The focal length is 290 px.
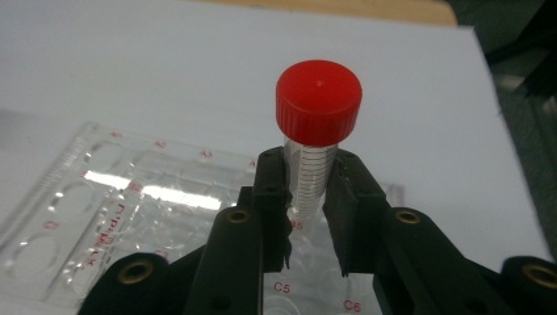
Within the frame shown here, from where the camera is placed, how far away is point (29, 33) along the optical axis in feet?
0.99

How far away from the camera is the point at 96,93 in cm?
25.4

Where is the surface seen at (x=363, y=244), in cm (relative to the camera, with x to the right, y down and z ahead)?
(2.2, 2.3, 7.4)

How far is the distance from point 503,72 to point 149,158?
1492mm

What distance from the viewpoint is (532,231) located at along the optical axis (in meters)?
0.18

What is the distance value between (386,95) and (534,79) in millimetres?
1226

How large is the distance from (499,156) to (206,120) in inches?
9.09

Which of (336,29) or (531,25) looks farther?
(531,25)

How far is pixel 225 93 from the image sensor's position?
25.4 centimetres

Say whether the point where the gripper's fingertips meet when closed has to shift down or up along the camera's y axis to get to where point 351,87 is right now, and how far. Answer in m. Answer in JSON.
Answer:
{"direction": "up", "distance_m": 0.020}

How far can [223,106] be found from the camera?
0.805 ft

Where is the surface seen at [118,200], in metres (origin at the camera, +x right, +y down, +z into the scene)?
(-0.068, 0.018, 0.121)

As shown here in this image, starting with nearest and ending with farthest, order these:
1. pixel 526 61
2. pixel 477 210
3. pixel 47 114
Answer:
pixel 477 210 < pixel 47 114 < pixel 526 61

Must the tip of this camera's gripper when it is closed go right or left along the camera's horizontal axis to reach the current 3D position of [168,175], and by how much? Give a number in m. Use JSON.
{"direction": "left", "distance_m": 0.058}

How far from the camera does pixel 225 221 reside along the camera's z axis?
0.07 metres

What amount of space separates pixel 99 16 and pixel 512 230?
0.43m

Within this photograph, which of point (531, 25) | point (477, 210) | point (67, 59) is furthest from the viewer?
point (531, 25)

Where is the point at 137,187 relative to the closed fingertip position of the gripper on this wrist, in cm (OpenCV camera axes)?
(-7.1, 0.7, 1.3)

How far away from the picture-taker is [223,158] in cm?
21.4

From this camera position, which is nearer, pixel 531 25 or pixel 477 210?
pixel 477 210

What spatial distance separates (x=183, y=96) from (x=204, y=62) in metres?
0.05

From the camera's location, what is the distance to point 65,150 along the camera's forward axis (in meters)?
0.22

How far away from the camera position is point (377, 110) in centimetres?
24.2

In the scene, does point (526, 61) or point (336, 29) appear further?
point (526, 61)

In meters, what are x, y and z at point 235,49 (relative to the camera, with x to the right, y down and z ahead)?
(-0.043, -0.109, 0.289)

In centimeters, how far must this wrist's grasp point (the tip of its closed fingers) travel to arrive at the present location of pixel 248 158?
10.7

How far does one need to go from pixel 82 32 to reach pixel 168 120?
173mm
